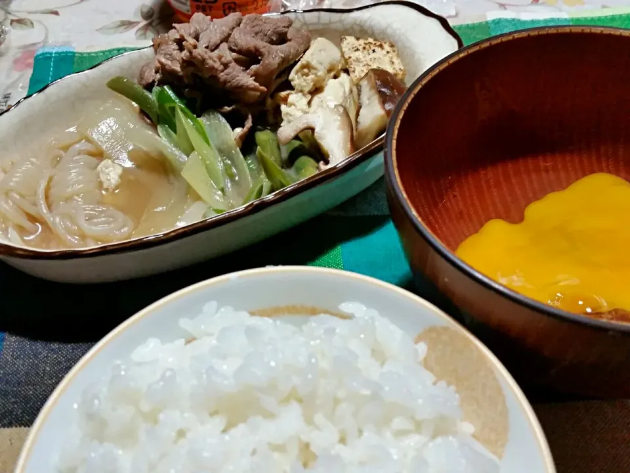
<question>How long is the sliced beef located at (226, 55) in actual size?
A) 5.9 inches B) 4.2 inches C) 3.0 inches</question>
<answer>C</answer>
